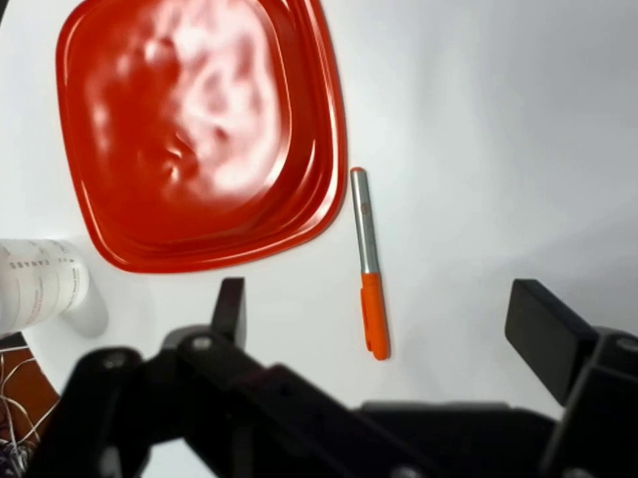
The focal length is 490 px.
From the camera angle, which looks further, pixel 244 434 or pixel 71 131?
pixel 71 131

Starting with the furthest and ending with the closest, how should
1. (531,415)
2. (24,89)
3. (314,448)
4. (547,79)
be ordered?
(24,89) → (547,79) → (531,415) → (314,448)

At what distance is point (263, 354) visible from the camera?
1.267ft

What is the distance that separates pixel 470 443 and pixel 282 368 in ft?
0.121

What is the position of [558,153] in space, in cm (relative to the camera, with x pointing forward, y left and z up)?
(31.3, -14.7, 5.3)

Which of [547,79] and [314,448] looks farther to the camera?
[547,79]

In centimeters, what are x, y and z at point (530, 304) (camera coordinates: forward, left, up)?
(14.9, -6.2, -1.9)

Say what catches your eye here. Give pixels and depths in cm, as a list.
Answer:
- marker (368, 263): 34.8 cm

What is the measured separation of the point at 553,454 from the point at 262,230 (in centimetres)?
30.3

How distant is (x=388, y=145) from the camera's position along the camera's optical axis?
1.128 feet

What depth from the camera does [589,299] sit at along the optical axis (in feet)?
1.032

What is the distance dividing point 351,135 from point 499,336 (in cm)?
17.0

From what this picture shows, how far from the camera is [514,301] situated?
16.0 centimetres

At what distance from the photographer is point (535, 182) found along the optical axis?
1.042 feet

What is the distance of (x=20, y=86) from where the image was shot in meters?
0.432

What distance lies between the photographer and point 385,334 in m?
0.350

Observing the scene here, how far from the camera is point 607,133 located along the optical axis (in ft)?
0.995

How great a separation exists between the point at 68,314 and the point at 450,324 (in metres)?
0.338
